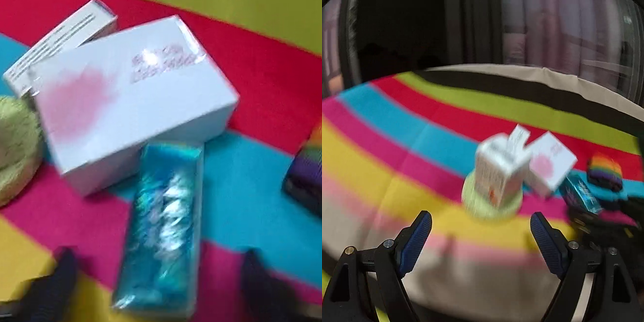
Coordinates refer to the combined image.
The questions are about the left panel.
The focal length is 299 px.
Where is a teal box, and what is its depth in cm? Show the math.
Position in the image: (163, 220)
Edges: (128, 227), (201, 234)
Size in pixels = √((201 - 128)² + (234 - 227)²) = 73 px
Physical size ≈ 2.5 cm
Depth = focal length · physical size / size in pixels = 299 · 2.5 / 73 = 10.2 cm
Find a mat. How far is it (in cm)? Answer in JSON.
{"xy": [10, 157], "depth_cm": 14.2}
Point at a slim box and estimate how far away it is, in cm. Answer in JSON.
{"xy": [63, 40], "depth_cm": 15.1}
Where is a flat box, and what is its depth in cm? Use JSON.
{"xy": [136, 99], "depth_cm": 13.0}
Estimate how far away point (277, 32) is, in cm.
15.4
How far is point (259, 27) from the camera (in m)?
0.157
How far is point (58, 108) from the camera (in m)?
0.129
